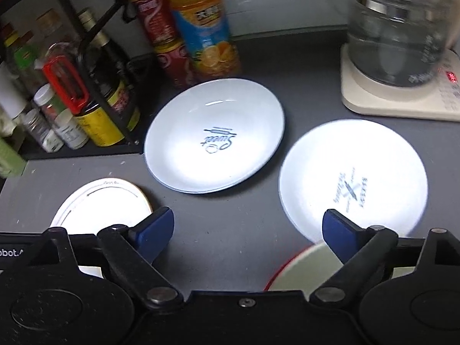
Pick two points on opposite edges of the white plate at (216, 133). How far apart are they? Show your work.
Real size ≈ 20.0 cm
Edge pixels: (147, 163), (281, 108)
Size in pixels = √((281 - 147)² + (163 - 108)²) = 145 px
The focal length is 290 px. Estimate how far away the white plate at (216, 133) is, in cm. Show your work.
Distance from the camera = focal length · real size / size in pixels = 290 · 20.0 / 145 = 40.0 cm
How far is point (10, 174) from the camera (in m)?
0.483
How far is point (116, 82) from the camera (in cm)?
39.7
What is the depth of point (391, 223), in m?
0.277
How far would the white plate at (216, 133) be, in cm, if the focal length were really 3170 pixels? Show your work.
Distance from the camera = focal length · real size / size in pixels = 3170 · 20.0 / 145 = 437.2 cm
